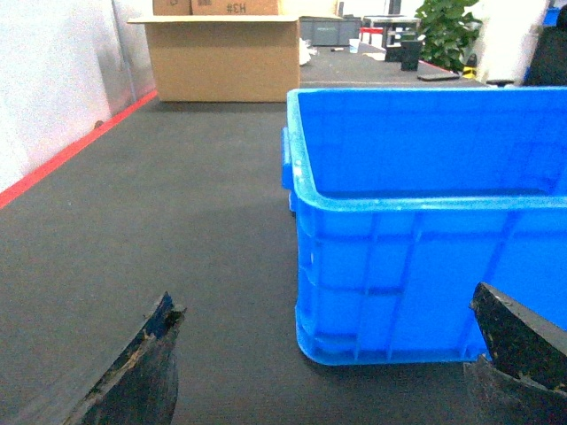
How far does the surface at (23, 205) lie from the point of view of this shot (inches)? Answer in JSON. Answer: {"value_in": 22.7}
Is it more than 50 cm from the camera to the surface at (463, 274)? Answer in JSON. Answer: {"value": false}
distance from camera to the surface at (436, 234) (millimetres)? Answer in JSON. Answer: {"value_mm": 235}
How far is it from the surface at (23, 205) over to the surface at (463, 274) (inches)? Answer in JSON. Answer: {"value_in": 25.4}
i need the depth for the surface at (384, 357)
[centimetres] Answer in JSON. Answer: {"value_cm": 30.3}
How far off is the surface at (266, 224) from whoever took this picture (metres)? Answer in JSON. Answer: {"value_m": 0.513}
